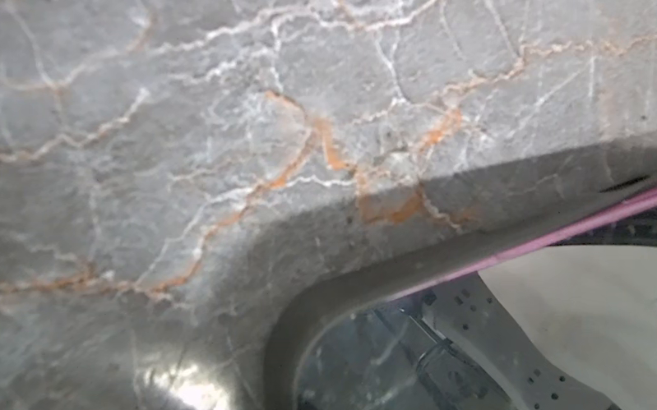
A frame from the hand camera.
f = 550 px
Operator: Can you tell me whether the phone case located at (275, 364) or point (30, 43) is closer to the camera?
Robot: Point (30, 43)
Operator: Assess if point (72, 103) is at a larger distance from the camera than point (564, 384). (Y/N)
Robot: N
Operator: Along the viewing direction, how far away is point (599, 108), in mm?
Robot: About 140 mm
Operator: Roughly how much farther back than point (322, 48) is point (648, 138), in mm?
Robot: About 59 mm
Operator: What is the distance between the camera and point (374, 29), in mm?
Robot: About 100 mm
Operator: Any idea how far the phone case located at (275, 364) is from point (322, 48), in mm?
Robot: About 52 mm
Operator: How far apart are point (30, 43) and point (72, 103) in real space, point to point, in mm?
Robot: About 9 mm
